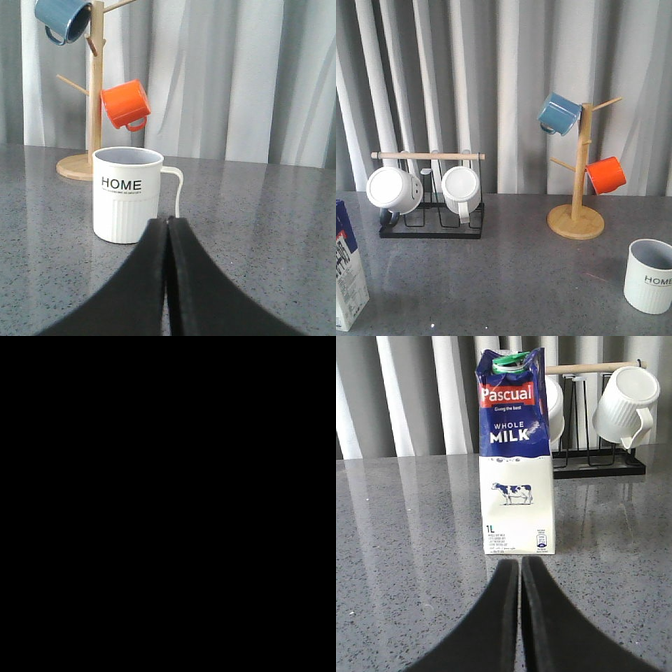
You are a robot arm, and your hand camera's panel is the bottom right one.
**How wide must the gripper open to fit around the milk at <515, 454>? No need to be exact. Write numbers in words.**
sixty-five millimetres

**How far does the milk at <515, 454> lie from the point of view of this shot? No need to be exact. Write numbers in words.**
three hundred eighteen millimetres

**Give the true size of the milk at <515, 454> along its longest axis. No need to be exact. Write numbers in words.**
one hundred ninety millimetres

